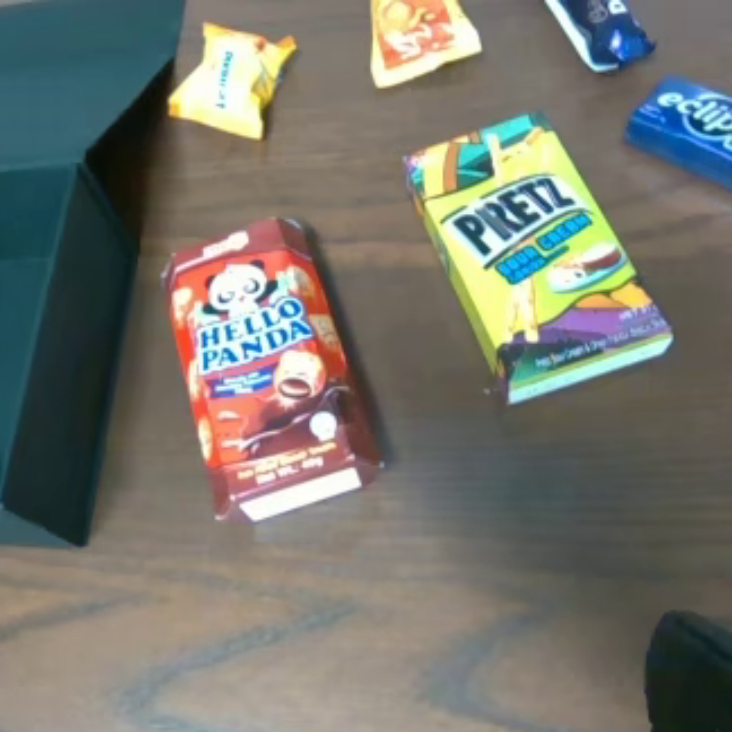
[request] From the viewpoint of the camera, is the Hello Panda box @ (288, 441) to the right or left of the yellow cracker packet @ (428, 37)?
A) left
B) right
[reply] A)
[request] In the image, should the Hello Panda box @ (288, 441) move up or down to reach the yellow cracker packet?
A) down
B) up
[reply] B)
